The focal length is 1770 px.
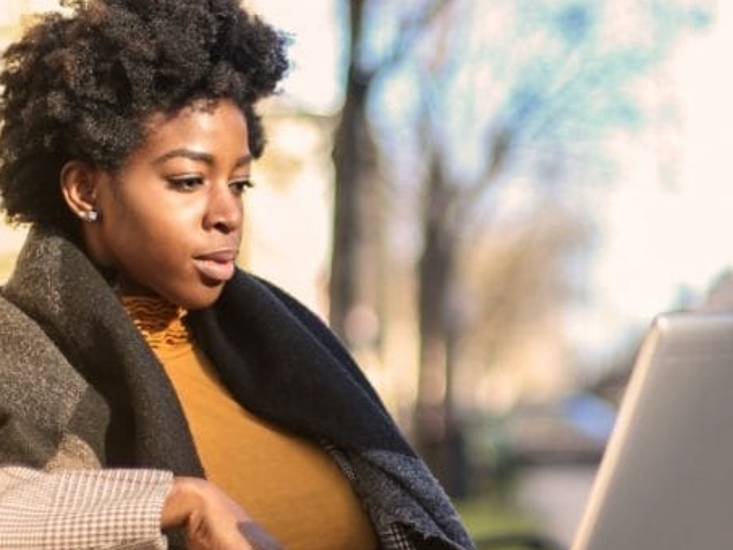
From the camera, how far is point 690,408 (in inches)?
79.6

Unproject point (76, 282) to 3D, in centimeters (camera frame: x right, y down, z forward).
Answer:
(-40, 1, 248)

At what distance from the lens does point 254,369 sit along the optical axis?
2.70m

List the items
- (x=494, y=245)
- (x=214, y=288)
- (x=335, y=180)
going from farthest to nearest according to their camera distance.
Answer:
(x=494, y=245), (x=335, y=180), (x=214, y=288)

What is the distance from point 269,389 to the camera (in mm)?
2664

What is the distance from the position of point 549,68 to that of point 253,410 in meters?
23.4

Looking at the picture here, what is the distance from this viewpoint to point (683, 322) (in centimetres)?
198

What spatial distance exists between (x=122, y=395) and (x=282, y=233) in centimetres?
7153

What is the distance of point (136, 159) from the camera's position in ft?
8.62

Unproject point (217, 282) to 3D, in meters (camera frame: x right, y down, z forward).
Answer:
(-0.22, 0.01, 2.65)

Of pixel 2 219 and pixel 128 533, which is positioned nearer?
pixel 128 533

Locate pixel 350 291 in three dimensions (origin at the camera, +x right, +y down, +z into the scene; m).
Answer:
(-0.15, 0.16, 16.42)

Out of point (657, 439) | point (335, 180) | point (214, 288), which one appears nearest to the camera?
point (657, 439)

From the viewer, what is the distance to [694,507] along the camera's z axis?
2.13 meters

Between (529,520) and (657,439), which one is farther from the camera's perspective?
(529,520)

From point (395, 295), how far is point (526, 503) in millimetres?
47993

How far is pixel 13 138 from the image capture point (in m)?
2.74

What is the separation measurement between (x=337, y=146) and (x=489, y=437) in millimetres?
13176

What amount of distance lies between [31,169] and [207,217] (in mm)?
288

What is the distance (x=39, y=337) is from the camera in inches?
95.7

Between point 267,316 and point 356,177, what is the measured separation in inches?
525

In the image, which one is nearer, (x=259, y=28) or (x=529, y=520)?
(x=259, y=28)

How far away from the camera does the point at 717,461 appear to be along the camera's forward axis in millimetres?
2124
